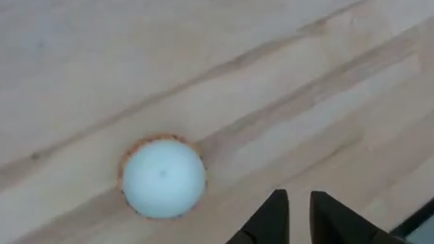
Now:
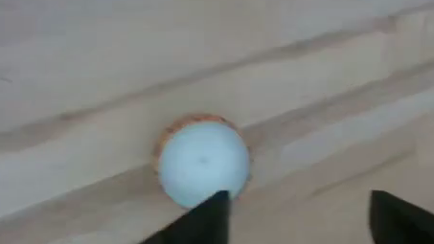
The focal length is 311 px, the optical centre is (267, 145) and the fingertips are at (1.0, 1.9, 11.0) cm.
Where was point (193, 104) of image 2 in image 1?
[148, 127]
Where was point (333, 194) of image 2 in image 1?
[291, 187]
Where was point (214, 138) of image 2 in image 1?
[167, 154]
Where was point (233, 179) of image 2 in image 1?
[190, 187]
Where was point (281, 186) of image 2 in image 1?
[240, 186]
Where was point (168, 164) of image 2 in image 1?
[130, 183]
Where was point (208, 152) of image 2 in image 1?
[164, 167]
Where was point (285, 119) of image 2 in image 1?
[236, 126]
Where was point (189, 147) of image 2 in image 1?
[146, 165]
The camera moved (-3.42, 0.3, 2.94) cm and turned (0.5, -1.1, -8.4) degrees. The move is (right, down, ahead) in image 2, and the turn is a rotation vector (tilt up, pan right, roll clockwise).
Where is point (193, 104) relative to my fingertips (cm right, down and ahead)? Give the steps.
In image 1: (148, 127)
Lens distortion: small
With the camera's turn undone = (148, 127) rotated by (-0.5, 1.1, 8.4) degrees = (159, 113)
Shift in x = 159 - 193 = -34 px
Pixels from centre = 159 - 267 = -108 px
Depth = (focal length · move right - pixels from centre · move ahead) / shift = (311 · (-3.42) - (-108) · 2.94) / (-34) = (-1063.62 - (-317.52)) / (-34) = -746.1 / (-34) = 21.9 cm
Right of the camera = (x - centre x) · depth / focal length = (193 - 267) · 21.9 / 311 = -5.2 cm
Down from the camera = (y - centre y) · depth / focal length = (104 - 145) · 21.9 / 311 = -2.9 cm
Offset = (right, down, depth) - fingertips = (-5.2, -2.9, 21.9) - (1.0, 1.9, 11.0) = (-6.2, -4.8, 10.9) cm
Between the fingers? no
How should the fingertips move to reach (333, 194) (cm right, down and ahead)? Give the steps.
In image 1: (291, 187)
Lens distortion: small
With the camera's turn undone = (291, 187) rotated by (-0.5, 1.1, 8.4) degrees = (290, 193)
Shift in x = 290 - 333 = -43 px
Pixels from centre = 290 - 267 = 23 px
Depth = (focal length · move right - pixels from centre · move ahead) / shift = (311 · (-3.42) - 23 · 2.94) / (-43) = (-1063.62 - 67.62) / (-43) = -1131.24 / (-43) = 26.3 cm
Right of the camera = (x - centre x) · depth / focal length = (333 - 267) · 26.3 / 311 = 5.6 cm
Down from the camera = (y - centre y) · depth / focal length = (194 - 145) · 26.3 / 311 = 4.1 cm
Offset = (right, down, depth) - fingertips = (5.6, 4.1, 26.3) - (1.0, 1.9, 11.0) = (4.6, 2.2, 15.3) cm
Between the fingers? no
